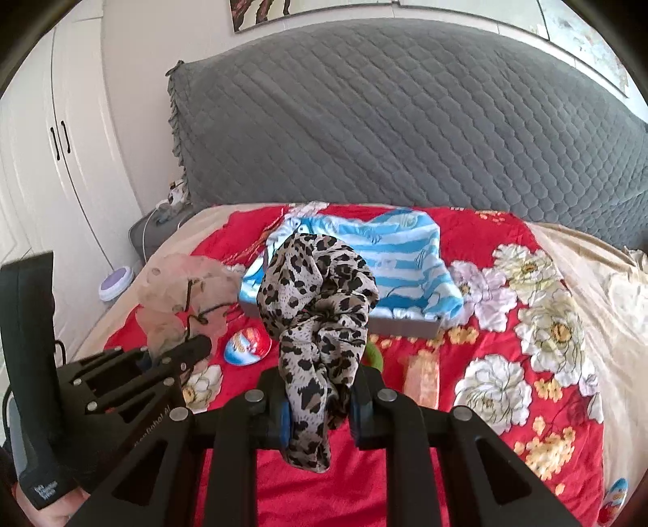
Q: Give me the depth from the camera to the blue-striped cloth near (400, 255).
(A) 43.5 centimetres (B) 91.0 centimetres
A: (A) 43.5 centimetres
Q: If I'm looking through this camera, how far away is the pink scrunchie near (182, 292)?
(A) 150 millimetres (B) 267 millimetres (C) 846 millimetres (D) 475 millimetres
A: (A) 150 millimetres
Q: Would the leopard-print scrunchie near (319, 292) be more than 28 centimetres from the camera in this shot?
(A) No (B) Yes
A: (A) No
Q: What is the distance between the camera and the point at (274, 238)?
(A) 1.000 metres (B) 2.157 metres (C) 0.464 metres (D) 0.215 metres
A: (C) 0.464 metres
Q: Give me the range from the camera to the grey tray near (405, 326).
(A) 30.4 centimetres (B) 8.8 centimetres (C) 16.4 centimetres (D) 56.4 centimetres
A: (A) 30.4 centimetres
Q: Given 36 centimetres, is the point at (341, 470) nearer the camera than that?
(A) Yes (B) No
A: (A) Yes
